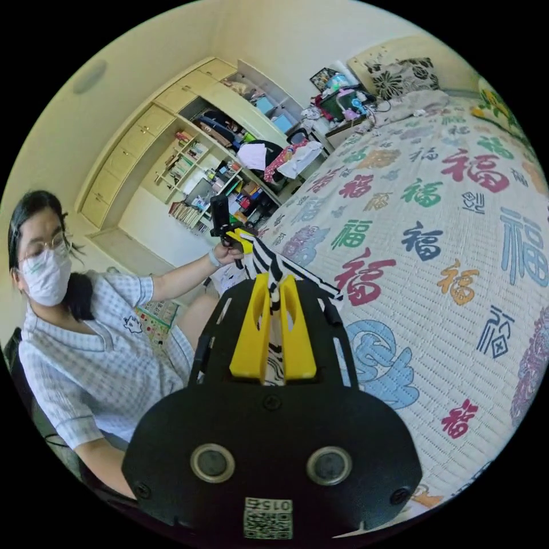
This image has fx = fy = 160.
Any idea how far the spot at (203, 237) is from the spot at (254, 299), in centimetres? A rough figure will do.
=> Best guess: 259cm.
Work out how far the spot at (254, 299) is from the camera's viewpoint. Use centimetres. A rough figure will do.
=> It's about 9cm away.
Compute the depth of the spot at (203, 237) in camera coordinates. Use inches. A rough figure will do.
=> Maybe 92in.
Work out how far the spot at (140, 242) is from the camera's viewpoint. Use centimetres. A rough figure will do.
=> Somewhere near 206cm.
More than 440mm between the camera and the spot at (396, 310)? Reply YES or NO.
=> NO.
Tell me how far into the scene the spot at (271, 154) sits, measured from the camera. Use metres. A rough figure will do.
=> 1.31m or so.
